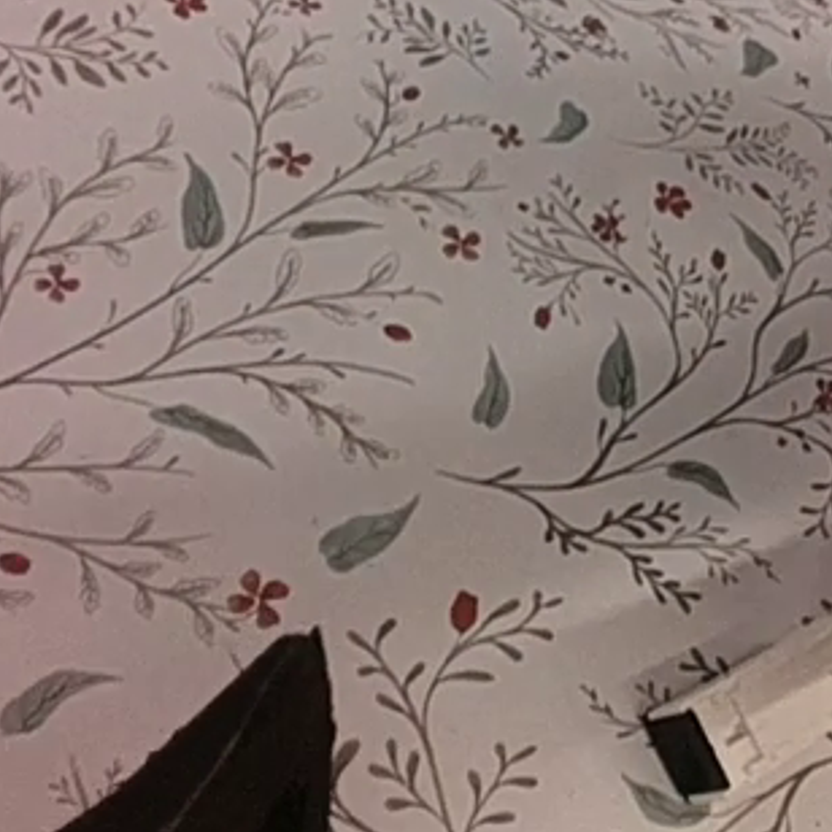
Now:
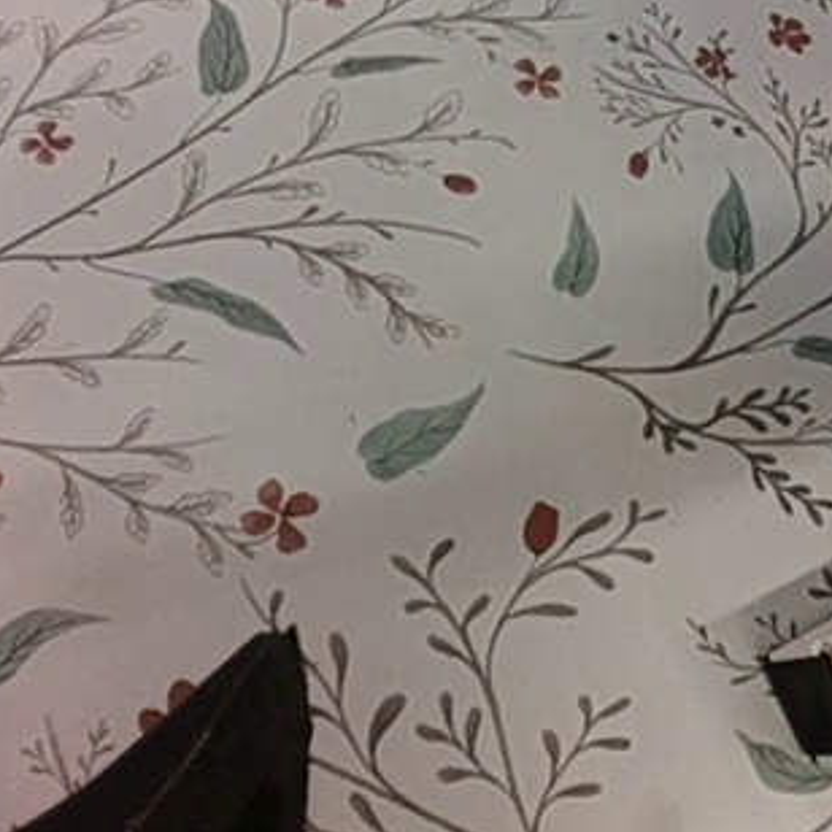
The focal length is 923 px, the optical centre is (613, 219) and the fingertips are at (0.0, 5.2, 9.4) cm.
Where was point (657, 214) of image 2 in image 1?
[557, 359]
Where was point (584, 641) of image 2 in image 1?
[500, 701]
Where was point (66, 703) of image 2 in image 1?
[86, 747]
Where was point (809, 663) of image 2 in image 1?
[680, 720]
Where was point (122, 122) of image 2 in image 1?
[120, 269]
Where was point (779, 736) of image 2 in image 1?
[657, 779]
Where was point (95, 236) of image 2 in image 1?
[102, 366]
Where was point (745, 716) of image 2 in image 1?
[629, 763]
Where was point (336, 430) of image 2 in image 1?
[302, 531]
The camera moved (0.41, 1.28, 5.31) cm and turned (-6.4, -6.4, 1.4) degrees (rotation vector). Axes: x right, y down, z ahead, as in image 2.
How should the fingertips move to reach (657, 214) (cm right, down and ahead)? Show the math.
Match in image 1: (557, 359)
Lens distortion: small
Without the rotation = (557, 359) rotated by (6.4, 6.4, -1.4) degrees = (663, 255)
Parallax in y = 255 - 214 = 41 px
Pixels from centre = 255 - 219 = 36 px
Depth = (focal length * move down - pixels from centre * move ahead) / parallax = (923 * 1.28 - 36 * 5.31) / 41 = (1181.44 - 191.16) / 41 = 990.28 / 41 = 24.2 cm
Right of the camera = (x - centre x) * depth / focal length = (657 - 613) * 24.2 / 923 = 1.2 cm
Down from the camera = (y - centre y) * depth / focal length = (214 - 219) * 24.2 / 923 = -0.1 cm
From the fingertips = (right, down, depth) - fingertips = (1.2, -0.1, 24.2) - (0.0, 5.2, 9.4) = (1.2, -5.3, 14.8) cm
Would closing now pinch that exact spot? no
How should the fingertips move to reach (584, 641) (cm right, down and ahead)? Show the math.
Match in image 1: (500, 701)
Lens distortion: too large to triangulate
Depth ≈ 17.7 cm
Right of the camera ≈ -0.6 cm
Down from the camera ≈ 8.7 cm
From the fingertips = (right, down, depth) - fingertips = (-0.6, 8.7, 17.7) - (0.0, 5.2, 9.4) = (-0.6, 3.5, 8.3) cm
Would closing now pinch that exact spot? no
